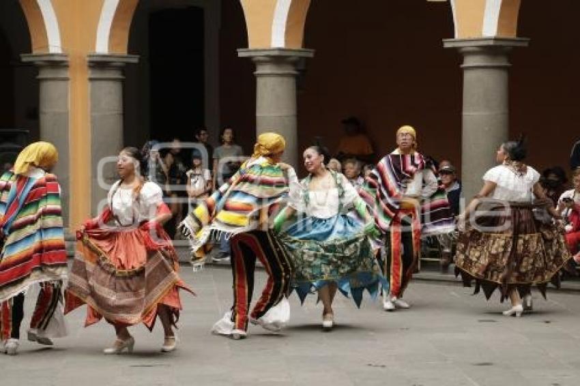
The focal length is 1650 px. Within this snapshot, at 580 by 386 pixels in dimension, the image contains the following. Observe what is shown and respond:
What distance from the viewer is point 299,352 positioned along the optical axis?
11.8m

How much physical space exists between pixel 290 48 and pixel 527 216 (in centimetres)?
485

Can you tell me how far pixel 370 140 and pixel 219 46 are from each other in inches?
114

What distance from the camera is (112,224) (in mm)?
11820

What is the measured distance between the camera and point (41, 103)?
19.0 meters

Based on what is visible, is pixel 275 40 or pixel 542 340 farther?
pixel 275 40

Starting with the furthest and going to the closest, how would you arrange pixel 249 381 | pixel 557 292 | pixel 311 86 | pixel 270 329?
pixel 311 86
pixel 557 292
pixel 270 329
pixel 249 381

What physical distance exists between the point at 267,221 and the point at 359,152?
8.99 m

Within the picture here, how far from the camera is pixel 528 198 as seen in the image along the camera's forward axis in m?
13.6

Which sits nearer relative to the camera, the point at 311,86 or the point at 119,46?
the point at 119,46

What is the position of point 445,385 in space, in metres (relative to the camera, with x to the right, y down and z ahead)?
(0.99, 1.22, 10.45)

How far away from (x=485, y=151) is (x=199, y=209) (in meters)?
4.51

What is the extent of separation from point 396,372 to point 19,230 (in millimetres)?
2874

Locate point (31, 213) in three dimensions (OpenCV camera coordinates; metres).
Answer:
(-1.83, 0.15, 11.73)

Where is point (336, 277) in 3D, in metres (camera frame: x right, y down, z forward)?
(0.36, 0.66, 12.88)

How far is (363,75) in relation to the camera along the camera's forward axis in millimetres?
21891

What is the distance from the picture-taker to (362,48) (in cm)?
2183

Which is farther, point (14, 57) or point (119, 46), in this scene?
point (14, 57)

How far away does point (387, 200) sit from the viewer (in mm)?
14484

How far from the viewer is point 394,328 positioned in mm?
13148

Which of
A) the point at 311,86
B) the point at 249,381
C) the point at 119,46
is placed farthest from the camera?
the point at 311,86

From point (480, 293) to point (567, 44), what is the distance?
5.08 m

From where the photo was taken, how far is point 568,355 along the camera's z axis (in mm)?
11617
